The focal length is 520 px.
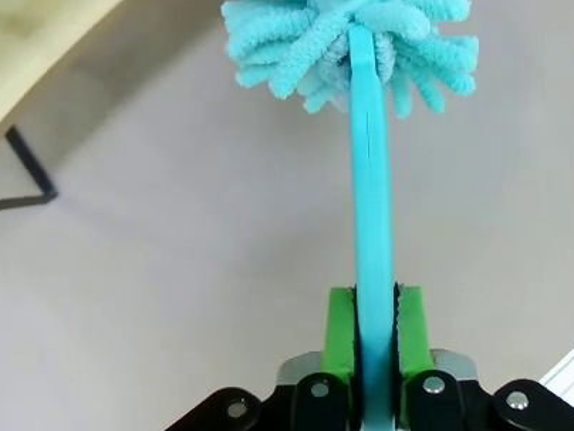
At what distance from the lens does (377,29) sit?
0.130 metres

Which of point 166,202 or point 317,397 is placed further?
point 166,202

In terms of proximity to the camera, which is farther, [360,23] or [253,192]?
[253,192]

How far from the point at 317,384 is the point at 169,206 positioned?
11.82 inches

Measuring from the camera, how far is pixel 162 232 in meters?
0.391

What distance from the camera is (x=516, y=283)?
1.261ft

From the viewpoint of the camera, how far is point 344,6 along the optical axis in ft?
0.422

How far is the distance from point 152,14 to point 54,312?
255 mm

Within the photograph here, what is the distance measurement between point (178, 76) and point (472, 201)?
9.66 inches

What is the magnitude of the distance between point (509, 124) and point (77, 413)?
1.442 feet

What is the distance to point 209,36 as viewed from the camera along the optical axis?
0.374 meters

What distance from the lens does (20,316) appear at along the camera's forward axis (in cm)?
40.5

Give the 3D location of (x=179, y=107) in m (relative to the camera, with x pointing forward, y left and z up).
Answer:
(0.381, 0.082, 0.081)

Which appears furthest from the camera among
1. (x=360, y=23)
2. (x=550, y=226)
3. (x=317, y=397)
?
(x=550, y=226)

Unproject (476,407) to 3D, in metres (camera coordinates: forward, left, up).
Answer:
(0.099, -0.039, -0.041)

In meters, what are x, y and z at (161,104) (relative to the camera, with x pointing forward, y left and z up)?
(0.381, 0.097, 0.083)

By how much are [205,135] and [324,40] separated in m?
0.261

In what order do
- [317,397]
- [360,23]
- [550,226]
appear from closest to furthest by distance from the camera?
[317,397] < [360,23] < [550,226]

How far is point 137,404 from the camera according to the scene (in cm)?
40.9

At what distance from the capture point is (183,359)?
1.319 feet

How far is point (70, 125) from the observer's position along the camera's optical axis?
385 mm

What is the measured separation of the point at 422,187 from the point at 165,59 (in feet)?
0.722
